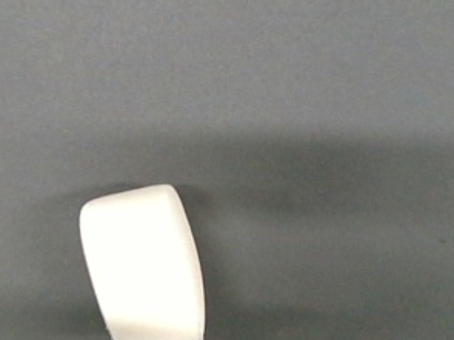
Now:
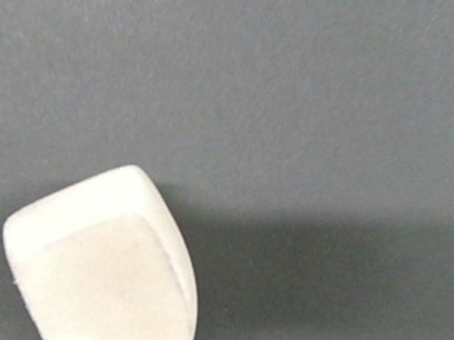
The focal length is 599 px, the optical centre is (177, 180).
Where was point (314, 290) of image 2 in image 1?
[295, 247]
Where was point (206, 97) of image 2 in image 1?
[217, 108]
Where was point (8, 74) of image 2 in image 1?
[71, 92]
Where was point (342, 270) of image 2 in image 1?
[316, 233]
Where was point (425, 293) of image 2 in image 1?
[377, 250]
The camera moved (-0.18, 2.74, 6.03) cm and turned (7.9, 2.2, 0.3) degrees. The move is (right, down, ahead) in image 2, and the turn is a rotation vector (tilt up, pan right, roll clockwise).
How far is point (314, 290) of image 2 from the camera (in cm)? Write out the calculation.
In image 1: (295, 247)
Lens distortion: small
Corrected for the turn = (295, 247) rotated by (-7.9, -2.2, -0.3) degrees = (274, 331)
Disparity in y = 331 - 290 = 41 px
Pixels from centre = 331 - 180 = 151 px
Depth = (focal length * move down - pixels from centre * move ahead) / disparity = (599 * 2.74 - 151 * 6.03) / 41 = (1641.26 - 910.53) / 41 = 730.73 / 41 = 17.8 cm
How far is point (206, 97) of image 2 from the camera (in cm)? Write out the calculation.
In image 1: (217, 108)
Lens distortion: small
Corrected for the turn = (217, 108) rotated by (-7.9, -2.2, -0.3) degrees = (194, 191)
Disparity in y = 191 - 97 = 94 px
Pixels from centre = 191 - 180 = 11 px
Depth = (focal length * move down - pixels from centre * move ahead) / disparity = (599 * 2.74 - 11 * 6.03) / 94 = (1641.26 - 66.33) / 94 = 1574.93 / 94 = 16.8 cm
